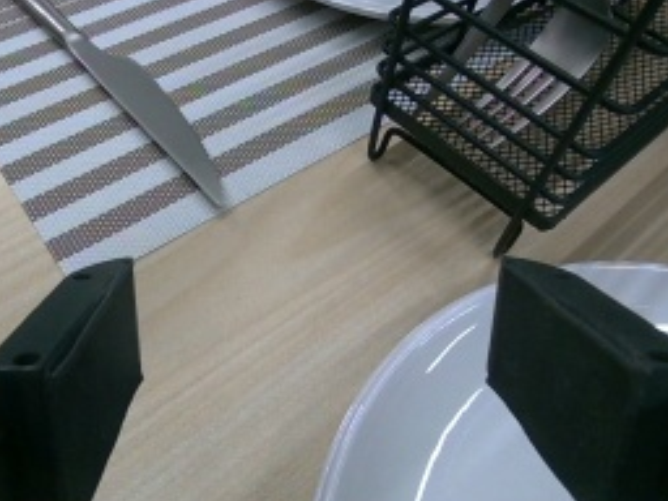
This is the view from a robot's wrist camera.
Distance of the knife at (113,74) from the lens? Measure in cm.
24.5
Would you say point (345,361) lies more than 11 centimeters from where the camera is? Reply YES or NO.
YES
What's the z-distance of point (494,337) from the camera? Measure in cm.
10.4
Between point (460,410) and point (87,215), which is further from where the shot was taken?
point (87,215)
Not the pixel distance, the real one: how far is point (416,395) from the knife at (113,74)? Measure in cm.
19.0
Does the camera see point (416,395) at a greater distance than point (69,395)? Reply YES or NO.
YES
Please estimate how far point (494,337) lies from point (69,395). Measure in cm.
7.1
